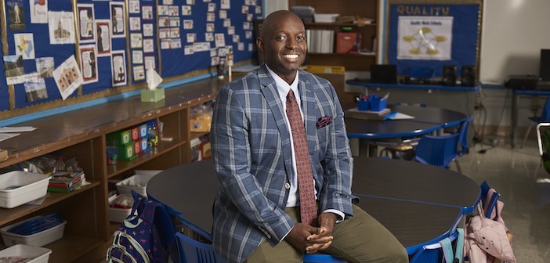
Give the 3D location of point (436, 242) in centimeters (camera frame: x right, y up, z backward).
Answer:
(55, -38, -213)

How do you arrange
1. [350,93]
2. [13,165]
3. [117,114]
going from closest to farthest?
[13,165] < [117,114] < [350,93]

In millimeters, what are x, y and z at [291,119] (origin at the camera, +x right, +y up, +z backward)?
(58, 42, -2131)

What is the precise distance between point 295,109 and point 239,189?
0.35 metres

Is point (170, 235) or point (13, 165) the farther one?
point (13, 165)

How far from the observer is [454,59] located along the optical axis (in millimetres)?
7762

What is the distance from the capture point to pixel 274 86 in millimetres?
2131

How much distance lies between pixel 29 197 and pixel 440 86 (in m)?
5.12

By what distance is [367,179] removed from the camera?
287 cm

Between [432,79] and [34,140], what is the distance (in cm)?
529

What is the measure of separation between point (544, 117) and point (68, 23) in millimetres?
4957

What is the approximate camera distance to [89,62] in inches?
169

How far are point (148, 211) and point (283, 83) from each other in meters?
0.77

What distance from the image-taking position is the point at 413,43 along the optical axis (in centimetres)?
788

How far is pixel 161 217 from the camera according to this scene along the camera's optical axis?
8.20 feet

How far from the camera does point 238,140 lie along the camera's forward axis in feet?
6.66

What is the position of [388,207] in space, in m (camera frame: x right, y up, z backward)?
(0.45, -0.30, -2.45)

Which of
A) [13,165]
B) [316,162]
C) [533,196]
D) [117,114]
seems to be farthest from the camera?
[533,196]

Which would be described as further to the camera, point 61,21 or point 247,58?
point 247,58

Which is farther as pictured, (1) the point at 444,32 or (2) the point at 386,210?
(1) the point at 444,32

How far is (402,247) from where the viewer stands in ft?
6.65

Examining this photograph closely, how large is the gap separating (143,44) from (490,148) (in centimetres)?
422

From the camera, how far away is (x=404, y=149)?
4336 millimetres
